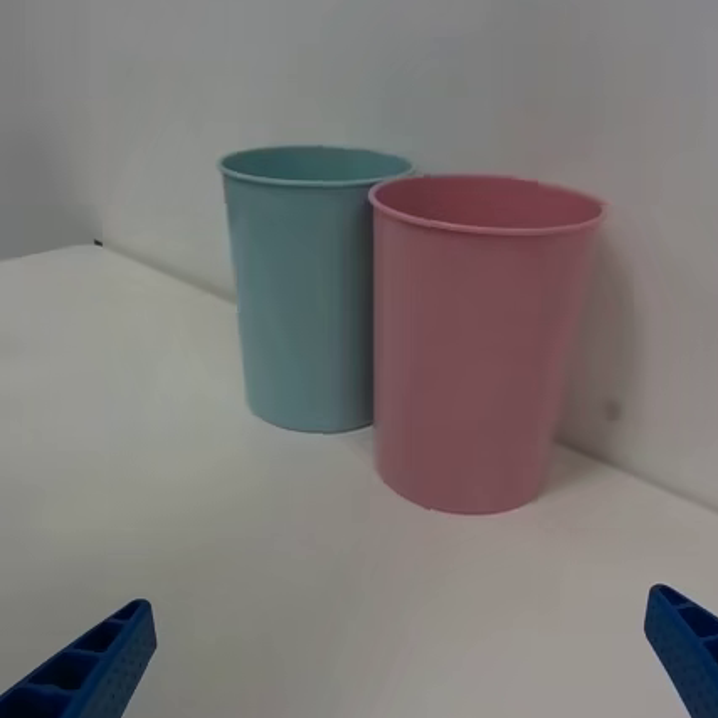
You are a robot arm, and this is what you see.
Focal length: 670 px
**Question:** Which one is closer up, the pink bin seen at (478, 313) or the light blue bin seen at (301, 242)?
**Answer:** the pink bin

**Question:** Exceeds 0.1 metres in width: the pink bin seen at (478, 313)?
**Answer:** yes

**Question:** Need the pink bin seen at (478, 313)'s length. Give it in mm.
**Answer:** 261 millimetres

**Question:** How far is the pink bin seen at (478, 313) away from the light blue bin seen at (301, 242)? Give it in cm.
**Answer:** 16.5 centimetres

